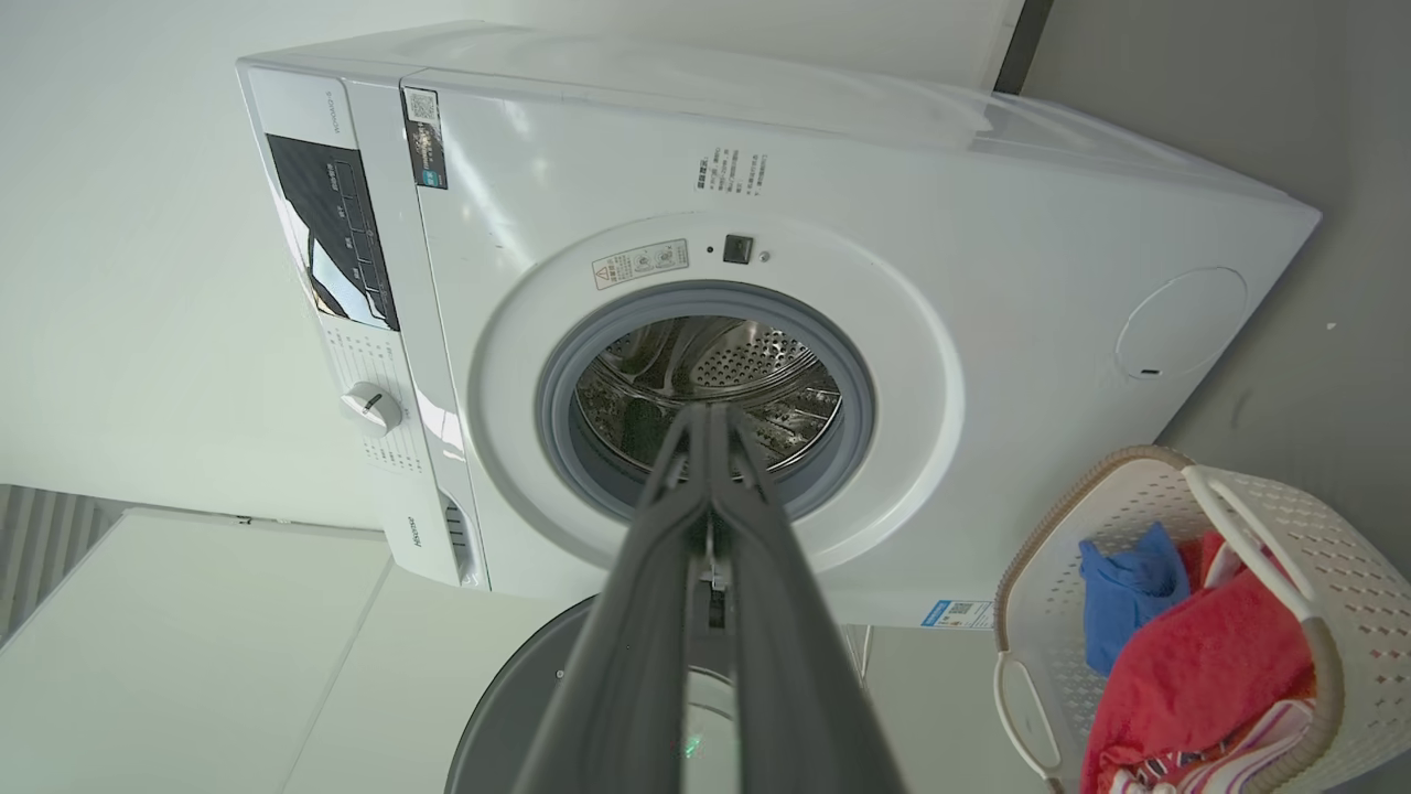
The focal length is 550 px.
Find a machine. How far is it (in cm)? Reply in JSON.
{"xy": [993, 255], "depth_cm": 41.8}
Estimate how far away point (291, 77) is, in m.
0.358
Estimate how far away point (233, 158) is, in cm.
94.1
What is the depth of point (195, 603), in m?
1.276
